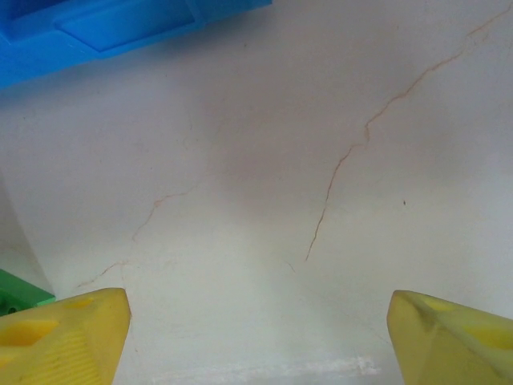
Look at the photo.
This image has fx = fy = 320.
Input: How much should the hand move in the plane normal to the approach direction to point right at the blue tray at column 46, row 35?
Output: Aligning the claw with the blue tray at column 46, row 35 in the gripper's frame takes 112 mm left and 72 mm up.
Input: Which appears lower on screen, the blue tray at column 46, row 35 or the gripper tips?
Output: In the photo, the gripper tips appear lower than the blue tray at column 46, row 35.
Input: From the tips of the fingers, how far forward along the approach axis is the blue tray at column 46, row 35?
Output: The blue tray at column 46, row 35: 114 mm.
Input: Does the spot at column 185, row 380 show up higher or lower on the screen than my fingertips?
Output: The spot at column 185, row 380 is lower in the photo.
